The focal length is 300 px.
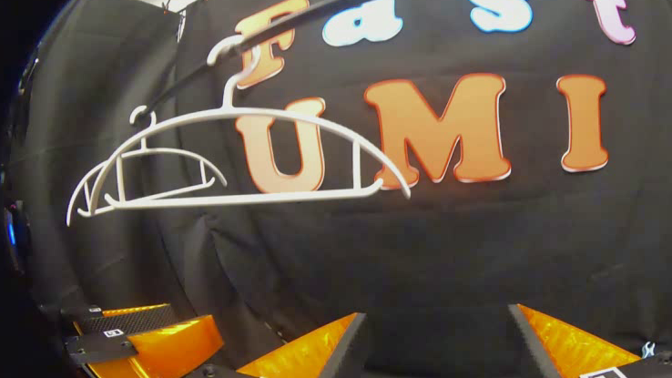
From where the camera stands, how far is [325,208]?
2.847ft

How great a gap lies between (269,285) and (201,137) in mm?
620

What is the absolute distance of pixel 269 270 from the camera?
1.01 metres

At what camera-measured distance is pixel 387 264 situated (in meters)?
0.84

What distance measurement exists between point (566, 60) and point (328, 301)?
1149mm

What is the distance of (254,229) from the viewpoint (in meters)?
0.99

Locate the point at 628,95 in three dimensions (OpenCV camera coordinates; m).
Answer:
(0.830, -0.340, 0.489)

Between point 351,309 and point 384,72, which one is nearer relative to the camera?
point 384,72

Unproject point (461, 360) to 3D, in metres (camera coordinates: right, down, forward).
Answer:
(0.418, 0.755, 0.863)

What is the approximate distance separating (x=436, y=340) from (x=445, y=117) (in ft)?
2.80

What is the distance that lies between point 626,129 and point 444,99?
57.5 centimetres

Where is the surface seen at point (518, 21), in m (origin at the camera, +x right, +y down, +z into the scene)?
(0.472, -0.564, 0.585)

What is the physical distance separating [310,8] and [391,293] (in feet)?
2.87

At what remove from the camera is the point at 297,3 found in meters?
0.81

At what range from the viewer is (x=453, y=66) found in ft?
2.19

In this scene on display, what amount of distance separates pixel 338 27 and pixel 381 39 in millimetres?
149

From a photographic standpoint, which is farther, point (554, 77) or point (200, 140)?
point (200, 140)

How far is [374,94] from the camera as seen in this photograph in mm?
741

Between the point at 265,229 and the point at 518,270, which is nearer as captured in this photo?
the point at 518,270

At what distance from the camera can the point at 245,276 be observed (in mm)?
1007

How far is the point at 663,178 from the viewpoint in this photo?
471 mm
